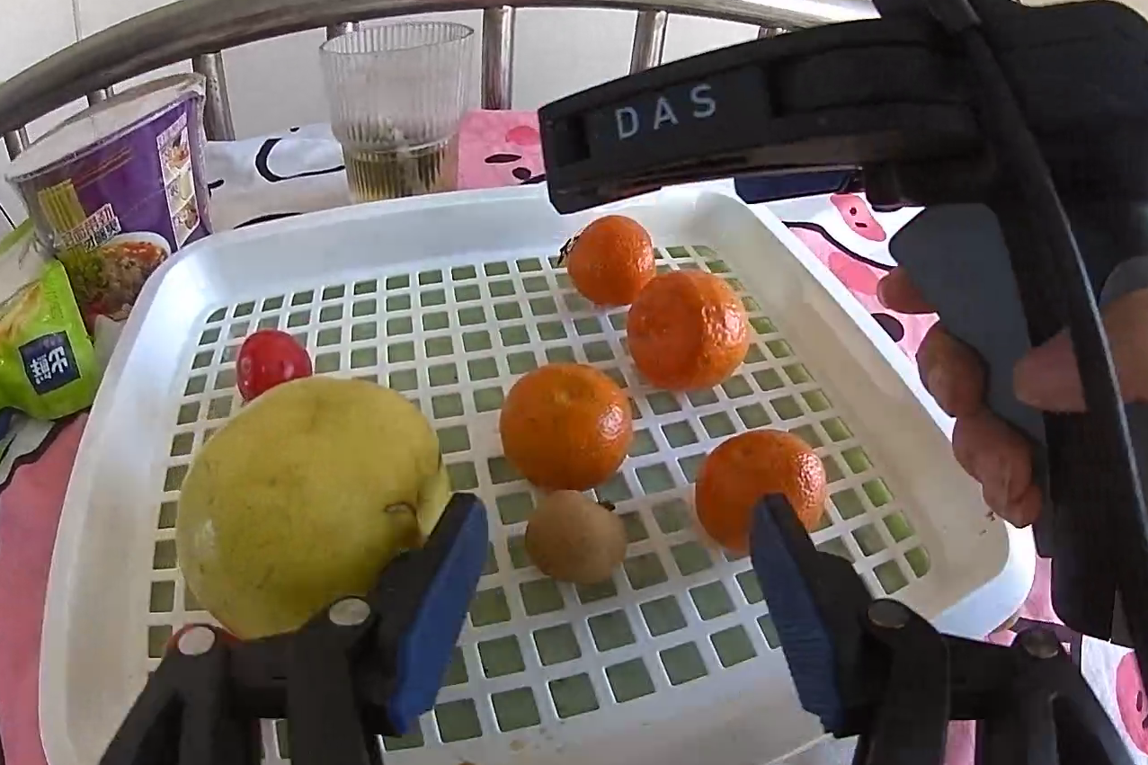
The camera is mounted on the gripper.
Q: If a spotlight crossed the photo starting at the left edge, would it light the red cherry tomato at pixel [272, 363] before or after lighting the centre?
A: Before.
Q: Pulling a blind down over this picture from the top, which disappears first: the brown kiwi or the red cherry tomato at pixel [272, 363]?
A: The red cherry tomato.
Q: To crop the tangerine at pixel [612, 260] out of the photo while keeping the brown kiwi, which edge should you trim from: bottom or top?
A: Top.
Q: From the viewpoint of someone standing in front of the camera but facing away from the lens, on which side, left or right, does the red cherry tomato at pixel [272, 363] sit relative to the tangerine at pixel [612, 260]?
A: Left.
